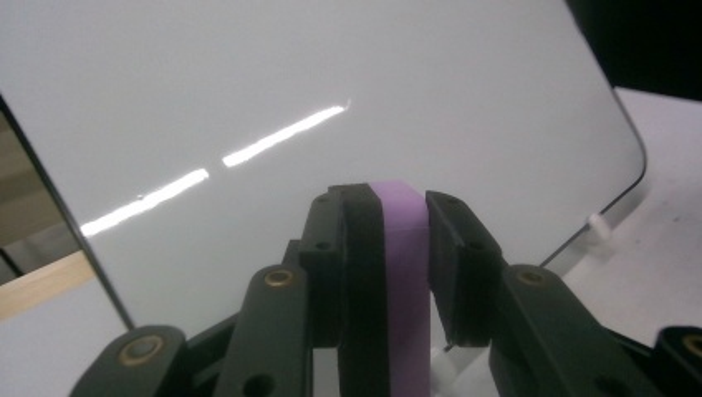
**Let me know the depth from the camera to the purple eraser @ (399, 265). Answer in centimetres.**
10 centimetres.

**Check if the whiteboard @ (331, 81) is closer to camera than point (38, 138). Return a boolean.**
False

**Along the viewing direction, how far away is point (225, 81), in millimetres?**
198 millimetres.

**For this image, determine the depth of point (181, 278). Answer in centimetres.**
17 centimetres.

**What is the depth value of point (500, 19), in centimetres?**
28 centimetres.

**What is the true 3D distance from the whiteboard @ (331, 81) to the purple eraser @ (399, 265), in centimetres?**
15 centimetres.

